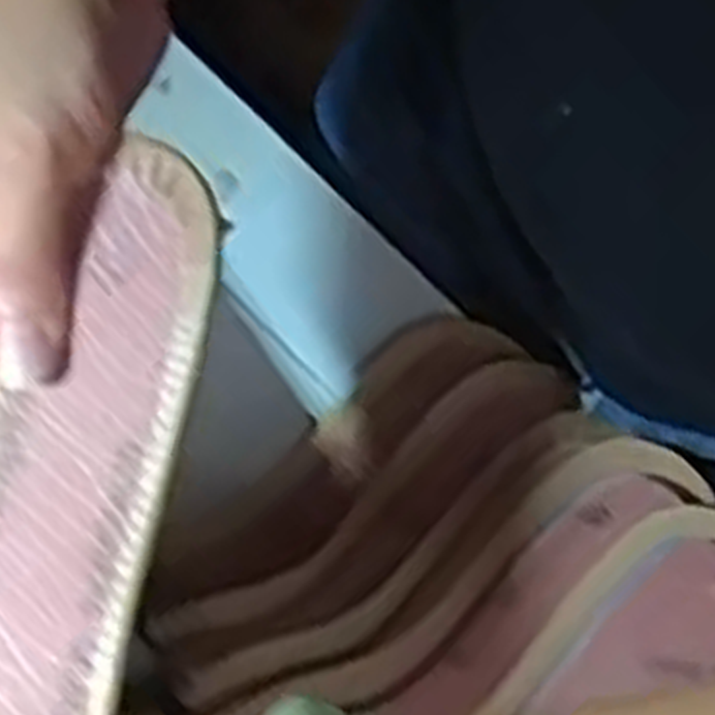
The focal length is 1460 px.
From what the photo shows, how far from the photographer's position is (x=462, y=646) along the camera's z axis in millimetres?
530

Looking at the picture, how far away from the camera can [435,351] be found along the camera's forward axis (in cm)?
58.1

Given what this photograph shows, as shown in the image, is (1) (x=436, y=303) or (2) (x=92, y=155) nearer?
(2) (x=92, y=155)

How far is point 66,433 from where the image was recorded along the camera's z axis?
381 mm

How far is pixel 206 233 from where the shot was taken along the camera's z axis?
37.6cm

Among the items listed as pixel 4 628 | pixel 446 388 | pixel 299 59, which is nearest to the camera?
pixel 4 628

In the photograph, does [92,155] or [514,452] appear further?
[514,452]

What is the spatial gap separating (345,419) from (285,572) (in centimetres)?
6.9

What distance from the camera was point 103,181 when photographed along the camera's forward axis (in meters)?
0.380

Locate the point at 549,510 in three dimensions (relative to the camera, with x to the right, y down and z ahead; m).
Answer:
(0.072, 0.057, 0.542)

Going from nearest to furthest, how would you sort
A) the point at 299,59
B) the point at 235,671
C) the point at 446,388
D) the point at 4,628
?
the point at 4,628
the point at 235,671
the point at 446,388
the point at 299,59

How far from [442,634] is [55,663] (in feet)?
0.652

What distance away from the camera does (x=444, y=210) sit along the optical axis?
1.928 ft

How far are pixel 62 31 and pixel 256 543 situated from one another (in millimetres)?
240

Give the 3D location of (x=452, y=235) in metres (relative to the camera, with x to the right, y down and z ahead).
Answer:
(0.038, -0.049, 0.589)

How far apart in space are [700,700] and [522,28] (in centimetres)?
21.7

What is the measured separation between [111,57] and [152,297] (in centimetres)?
6.2

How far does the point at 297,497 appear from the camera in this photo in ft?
1.848

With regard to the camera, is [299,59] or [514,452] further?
[299,59]

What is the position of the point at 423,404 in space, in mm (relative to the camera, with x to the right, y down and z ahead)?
(26, 18, 569)

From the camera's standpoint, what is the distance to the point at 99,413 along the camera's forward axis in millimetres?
380

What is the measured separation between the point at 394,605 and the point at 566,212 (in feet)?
0.586

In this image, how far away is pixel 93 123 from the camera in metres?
0.375
